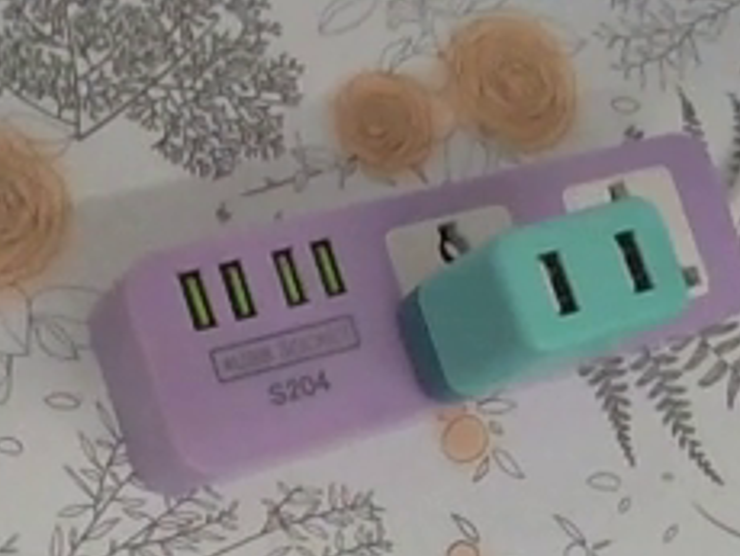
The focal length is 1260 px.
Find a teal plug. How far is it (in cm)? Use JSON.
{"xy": [555, 290], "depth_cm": 24.1}
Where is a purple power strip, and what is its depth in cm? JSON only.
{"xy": [246, 345], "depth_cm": 26.4}
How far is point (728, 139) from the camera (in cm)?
35.9
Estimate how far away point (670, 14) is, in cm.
35.9
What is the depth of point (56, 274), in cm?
28.5
